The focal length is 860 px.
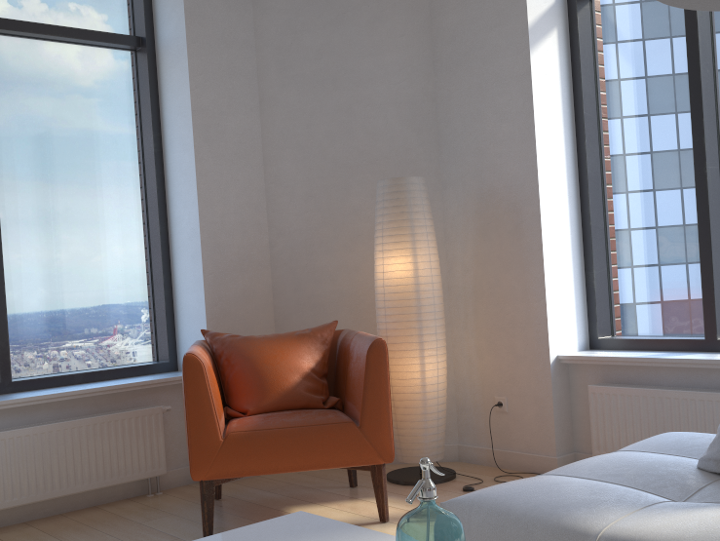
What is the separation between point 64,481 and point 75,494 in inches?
6.3

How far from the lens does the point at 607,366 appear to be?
14.1ft

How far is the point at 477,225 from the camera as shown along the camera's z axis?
15.3ft

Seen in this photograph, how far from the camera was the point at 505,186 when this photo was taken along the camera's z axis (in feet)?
14.8

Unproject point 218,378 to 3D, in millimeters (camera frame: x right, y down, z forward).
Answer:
(-670, 513, 4054)

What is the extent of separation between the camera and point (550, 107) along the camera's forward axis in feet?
14.6

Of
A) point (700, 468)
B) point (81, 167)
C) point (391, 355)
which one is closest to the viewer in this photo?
point (700, 468)

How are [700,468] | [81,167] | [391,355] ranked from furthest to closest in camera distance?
1. [81,167]
2. [391,355]
3. [700,468]

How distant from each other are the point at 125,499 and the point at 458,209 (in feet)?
7.69

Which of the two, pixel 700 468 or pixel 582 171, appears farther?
pixel 582 171

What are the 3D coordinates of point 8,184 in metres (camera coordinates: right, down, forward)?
(-1.82, -0.44, 4.39)

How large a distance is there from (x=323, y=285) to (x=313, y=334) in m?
0.80

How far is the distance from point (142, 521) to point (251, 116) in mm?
2275

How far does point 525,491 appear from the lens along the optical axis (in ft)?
7.84

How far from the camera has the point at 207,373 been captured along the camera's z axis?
3563 mm

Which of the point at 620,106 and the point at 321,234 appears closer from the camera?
the point at 620,106

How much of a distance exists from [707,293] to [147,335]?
2.94 meters

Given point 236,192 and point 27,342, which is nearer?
point 27,342

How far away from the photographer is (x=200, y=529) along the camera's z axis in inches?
147

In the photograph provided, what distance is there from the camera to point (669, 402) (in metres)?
3.94

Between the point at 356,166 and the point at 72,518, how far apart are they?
2381 mm

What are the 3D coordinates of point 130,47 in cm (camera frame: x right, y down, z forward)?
(-130, -126, 486)

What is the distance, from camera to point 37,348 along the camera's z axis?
4.45 m
